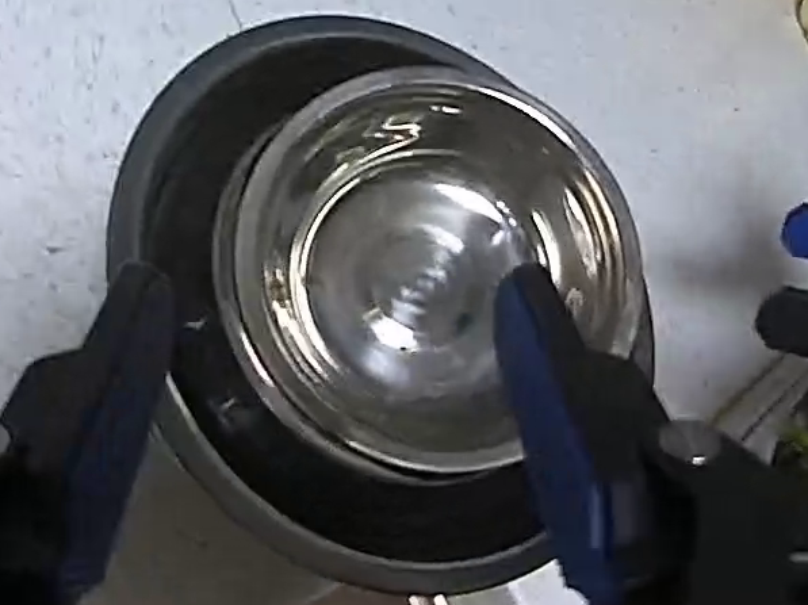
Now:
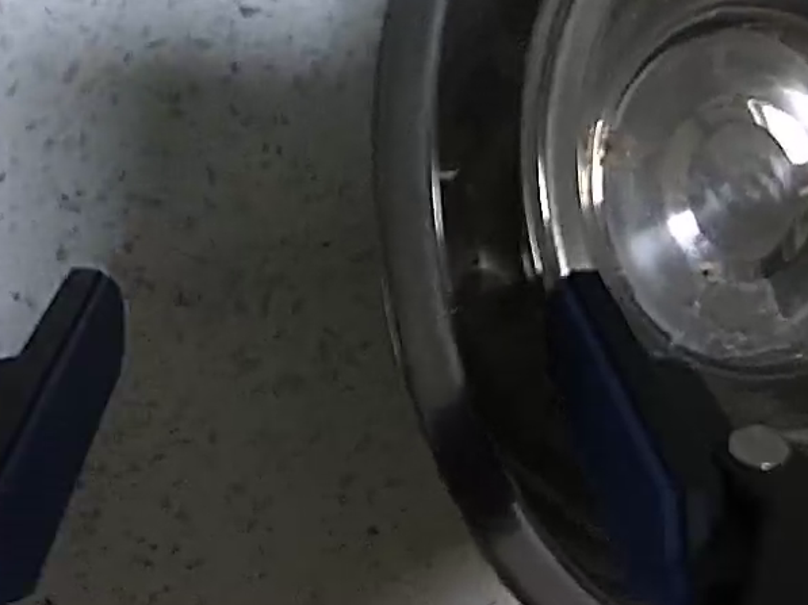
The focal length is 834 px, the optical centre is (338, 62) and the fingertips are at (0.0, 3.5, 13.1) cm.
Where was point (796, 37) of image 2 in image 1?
[434, 174]
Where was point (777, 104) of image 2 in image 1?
[432, 221]
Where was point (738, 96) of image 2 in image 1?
[401, 224]
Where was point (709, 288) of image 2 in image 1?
[411, 357]
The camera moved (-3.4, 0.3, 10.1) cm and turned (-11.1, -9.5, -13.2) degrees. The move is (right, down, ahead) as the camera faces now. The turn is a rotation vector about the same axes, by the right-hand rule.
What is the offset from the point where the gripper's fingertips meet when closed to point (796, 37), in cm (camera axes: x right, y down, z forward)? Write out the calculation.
In image 1: (434, 174)
Lens distortion: too large to triangulate
Depth ≈ 18.1 cm
Right of the camera ≈ 11.1 cm
Down from the camera ≈ -0.6 cm
From the fingertips = (right, down, depth) - fingertips = (11.1, -0.6, 18.1) - (0.0, 3.5, 13.1) = (11.1, -4.1, 5.0) cm
Between the fingers? no
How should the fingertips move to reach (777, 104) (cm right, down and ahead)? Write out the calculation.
In image 1: (432, 221)
Lens distortion: too large to triangulate
Depth ≈ 18.2 cm
Right of the camera ≈ 10.6 cm
Down from the camera ≈ 1.0 cm
From the fingertips = (right, down, depth) - fingertips = (10.6, 1.0, 18.2) - (0.0, 3.5, 13.1) = (10.6, -2.5, 5.1) cm
Between the fingers? no
